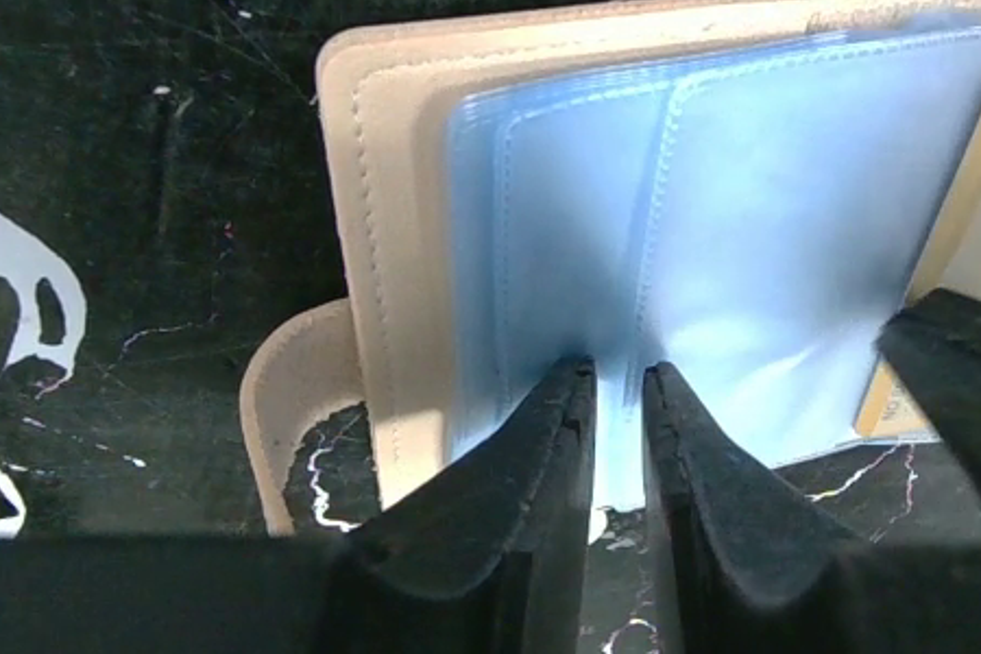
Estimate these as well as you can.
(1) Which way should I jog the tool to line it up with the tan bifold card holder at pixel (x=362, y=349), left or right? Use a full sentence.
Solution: To center on the tan bifold card holder at pixel (x=362, y=349), the arm must translate left.
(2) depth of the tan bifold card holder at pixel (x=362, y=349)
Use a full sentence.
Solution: The tan bifold card holder at pixel (x=362, y=349) appears at a camera distance of 13.1 cm.
